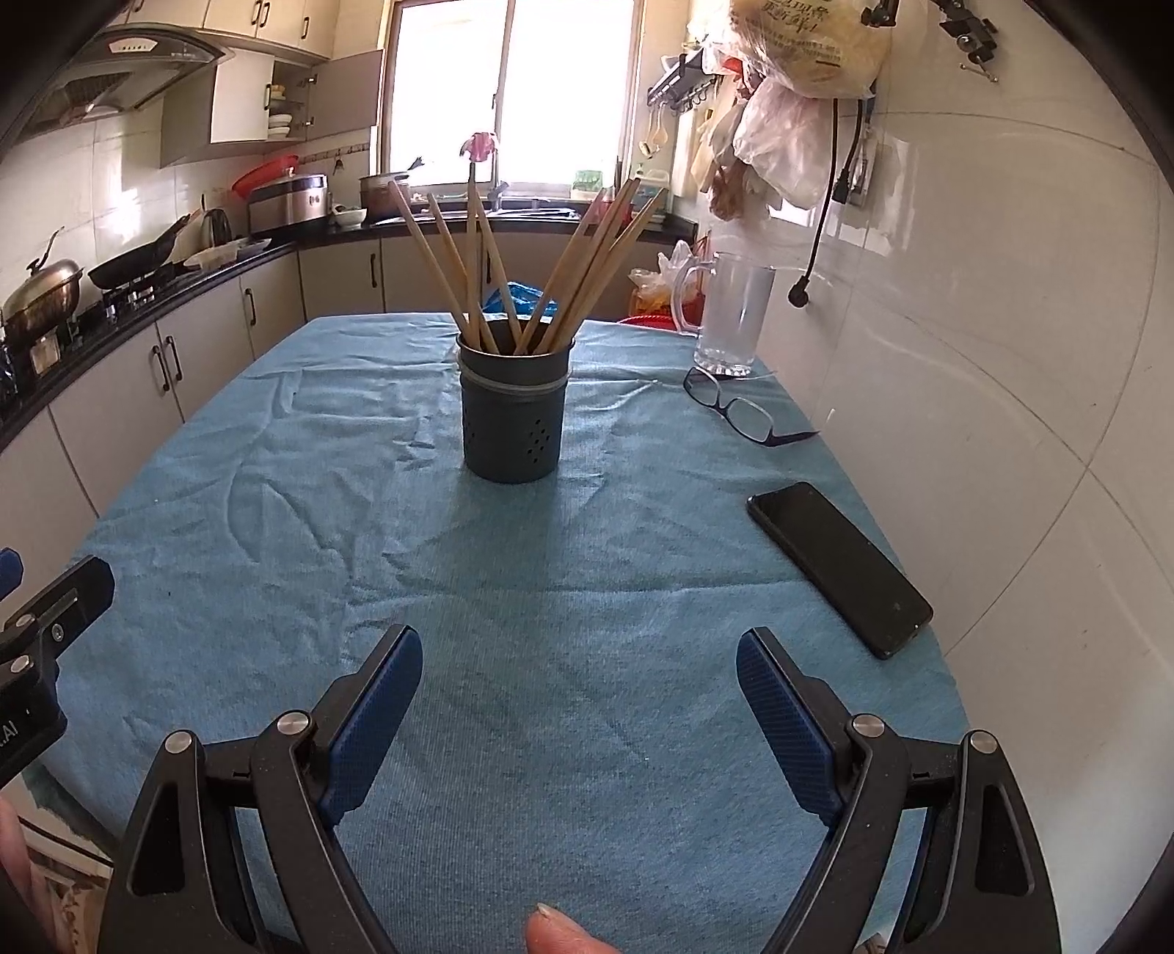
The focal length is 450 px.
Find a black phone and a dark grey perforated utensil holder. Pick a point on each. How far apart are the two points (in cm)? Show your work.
Black phone: at (841, 566), depth: about 27.9 cm
Dark grey perforated utensil holder: at (514, 408), depth: about 28.5 cm
Offset across the image: about 25.1 cm
Depth offset = 28.5 - 27.9 = 0.6 cm
Total distance = sqrt(offset across the image^2 + depth offset^2) = sqrt(25.1^2 + 0.6^2) = 25.1 cm
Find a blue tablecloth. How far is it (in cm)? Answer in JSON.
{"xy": [514, 588], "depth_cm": 25.5}
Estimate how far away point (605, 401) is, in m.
0.440
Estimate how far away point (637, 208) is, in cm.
154.9
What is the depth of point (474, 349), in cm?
29.6
